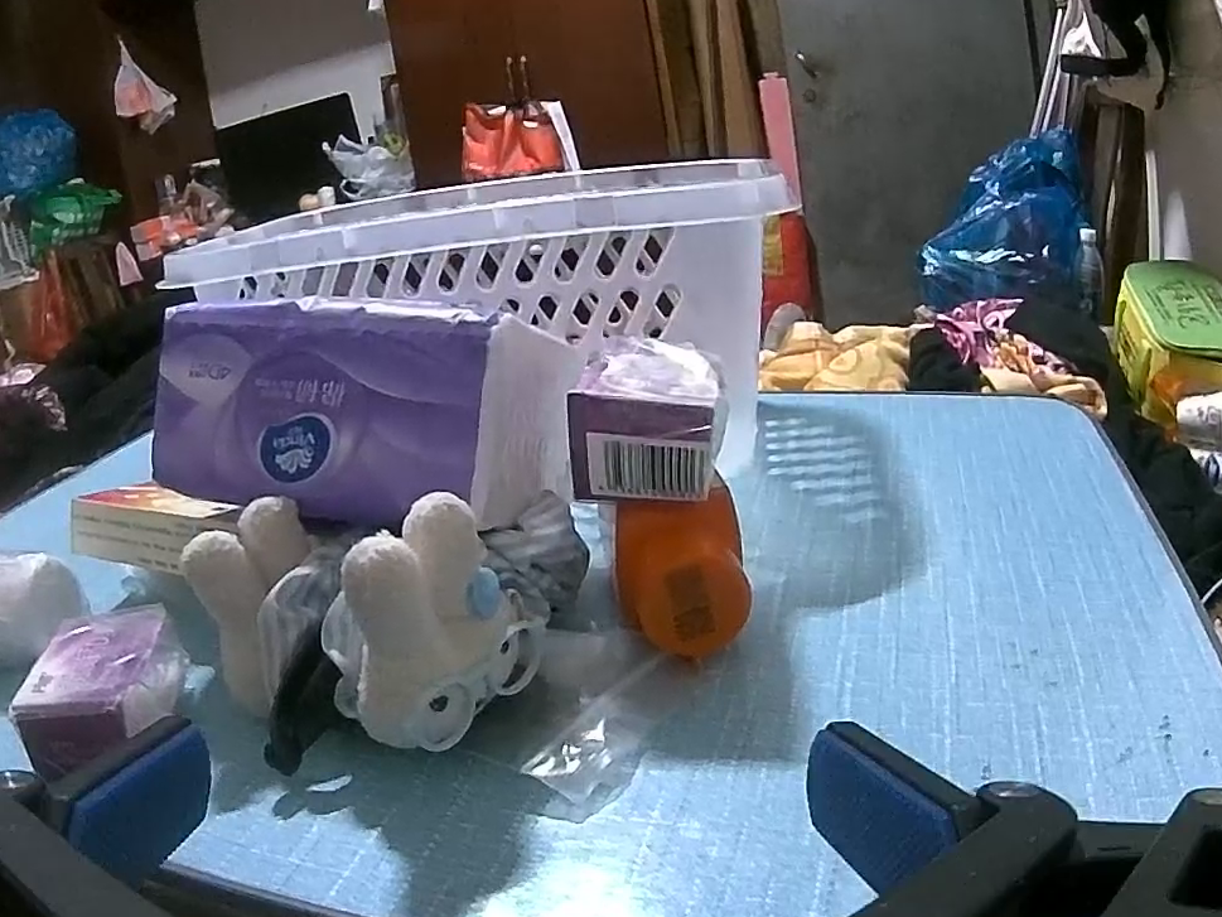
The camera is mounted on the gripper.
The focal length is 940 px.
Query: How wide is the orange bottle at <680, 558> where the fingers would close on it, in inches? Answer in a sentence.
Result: The true width of the orange bottle at <680, 558> is 1.5 inches.
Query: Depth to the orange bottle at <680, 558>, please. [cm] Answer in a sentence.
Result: The orange bottle at <680, 558> lies at roughly 26.1 centimeters from the camera.
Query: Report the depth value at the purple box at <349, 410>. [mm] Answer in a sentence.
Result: Measured from the camera, the purple box at <349, 410> is 275 millimeters away.
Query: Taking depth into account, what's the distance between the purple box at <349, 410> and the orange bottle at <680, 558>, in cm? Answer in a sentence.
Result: The real-world distance between the purple box at <349, 410> and the orange bottle at <680, 558> is approximately 10.5 centimeters.
